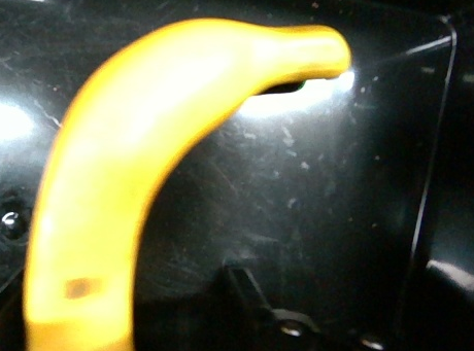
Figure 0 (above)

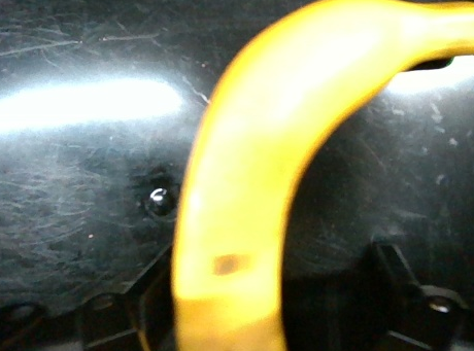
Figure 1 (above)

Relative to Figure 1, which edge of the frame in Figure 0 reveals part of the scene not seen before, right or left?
right
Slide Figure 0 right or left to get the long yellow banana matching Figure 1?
right
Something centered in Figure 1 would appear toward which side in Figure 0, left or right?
left
